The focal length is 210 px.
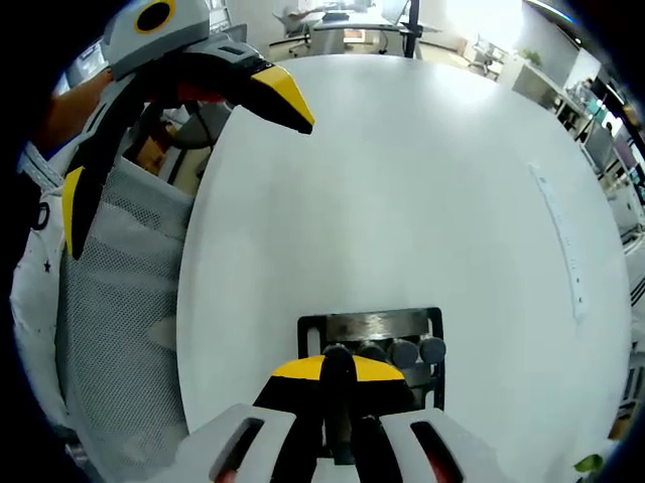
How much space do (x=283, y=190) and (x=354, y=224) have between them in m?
0.095

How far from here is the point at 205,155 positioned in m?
1.214

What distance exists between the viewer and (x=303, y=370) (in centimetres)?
8.6

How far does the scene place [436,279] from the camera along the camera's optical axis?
19.9 cm

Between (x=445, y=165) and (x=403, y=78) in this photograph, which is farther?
(x=403, y=78)

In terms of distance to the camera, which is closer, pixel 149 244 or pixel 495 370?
pixel 495 370

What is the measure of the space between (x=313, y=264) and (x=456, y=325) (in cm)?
15.8

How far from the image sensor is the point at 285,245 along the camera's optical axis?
0.219m

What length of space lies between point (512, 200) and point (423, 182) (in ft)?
0.505

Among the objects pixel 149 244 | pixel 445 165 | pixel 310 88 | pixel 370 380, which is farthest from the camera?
pixel 310 88

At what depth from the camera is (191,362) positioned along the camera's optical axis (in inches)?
7.15

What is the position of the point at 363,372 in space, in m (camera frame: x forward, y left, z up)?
(0.086, -0.014, -0.053)

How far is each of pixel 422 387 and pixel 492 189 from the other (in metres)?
0.271

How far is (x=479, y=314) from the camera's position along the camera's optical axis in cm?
18.4

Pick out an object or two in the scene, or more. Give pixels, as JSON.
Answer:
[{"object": "dark rubber stopper", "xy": [337, 353]}]

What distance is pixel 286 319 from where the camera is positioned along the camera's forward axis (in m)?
0.195

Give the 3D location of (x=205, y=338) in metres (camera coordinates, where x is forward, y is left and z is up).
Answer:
(0.191, 0.140, -0.090)

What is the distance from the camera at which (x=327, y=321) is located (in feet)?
0.497
